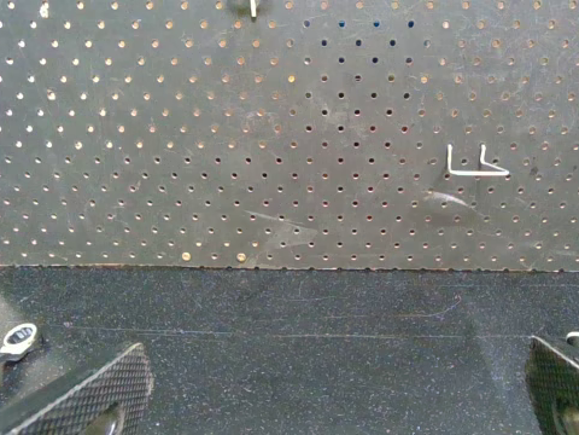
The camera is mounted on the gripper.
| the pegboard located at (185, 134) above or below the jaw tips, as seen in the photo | Above. |
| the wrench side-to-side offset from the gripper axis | 24.6 centimeters left. |
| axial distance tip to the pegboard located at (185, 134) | 24.1 centimeters. |
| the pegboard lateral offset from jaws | 13.4 centimeters left. |
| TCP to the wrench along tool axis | 13.9 centimeters. |
